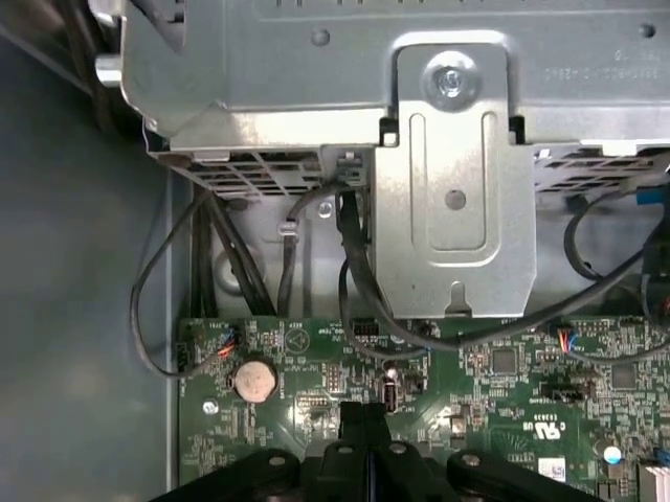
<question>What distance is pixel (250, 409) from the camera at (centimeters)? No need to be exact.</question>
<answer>21 cm</answer>
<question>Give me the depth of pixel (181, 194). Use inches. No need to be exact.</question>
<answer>8 in</answer>
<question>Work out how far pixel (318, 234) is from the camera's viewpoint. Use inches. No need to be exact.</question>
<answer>9 in</answer>
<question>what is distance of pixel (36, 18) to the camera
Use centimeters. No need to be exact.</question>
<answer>11 cm</answer>
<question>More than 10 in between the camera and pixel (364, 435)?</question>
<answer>no</answer>
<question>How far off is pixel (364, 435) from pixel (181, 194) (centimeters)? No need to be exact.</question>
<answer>15 cm</answer>
